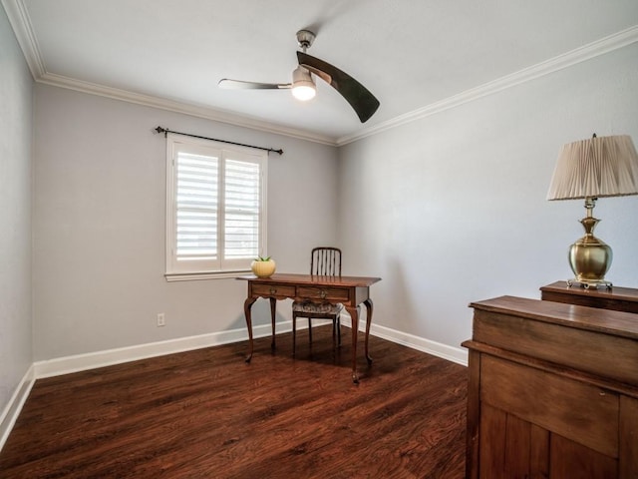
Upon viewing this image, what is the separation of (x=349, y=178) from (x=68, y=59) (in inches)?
120

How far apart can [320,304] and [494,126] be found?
2.26 m

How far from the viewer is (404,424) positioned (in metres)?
2.02

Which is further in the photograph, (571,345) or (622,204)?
(622,204)

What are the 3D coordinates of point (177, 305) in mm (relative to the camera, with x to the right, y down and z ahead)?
(-1467, 689, 3289)

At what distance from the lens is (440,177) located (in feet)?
10.5

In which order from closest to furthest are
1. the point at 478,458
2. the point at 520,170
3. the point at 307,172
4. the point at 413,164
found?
the point at 478,458, the point at 520,170, the point at 413,164, the point at 307,172

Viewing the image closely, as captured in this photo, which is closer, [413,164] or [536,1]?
[536,1]

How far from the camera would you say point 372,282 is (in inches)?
111

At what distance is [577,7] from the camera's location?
1.84 meters

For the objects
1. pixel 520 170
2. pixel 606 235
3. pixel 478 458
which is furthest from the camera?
pixel 520 170

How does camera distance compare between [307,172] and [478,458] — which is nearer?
[478,458]

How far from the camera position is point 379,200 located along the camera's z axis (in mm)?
3857

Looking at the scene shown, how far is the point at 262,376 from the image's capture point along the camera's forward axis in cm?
270

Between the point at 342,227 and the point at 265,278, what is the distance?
68.7 inches

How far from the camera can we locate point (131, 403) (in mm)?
2256

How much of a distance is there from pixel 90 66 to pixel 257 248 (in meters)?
2.26

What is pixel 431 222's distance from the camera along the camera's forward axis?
129 inches

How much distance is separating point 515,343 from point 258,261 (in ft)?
7.52

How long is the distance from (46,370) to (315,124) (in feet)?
11.7

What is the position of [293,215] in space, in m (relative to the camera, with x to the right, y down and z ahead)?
(-0.33, -0.32, 4.09)

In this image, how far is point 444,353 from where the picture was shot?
10.3ft

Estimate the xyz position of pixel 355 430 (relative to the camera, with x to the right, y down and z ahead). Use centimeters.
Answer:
(22, 118, 195)
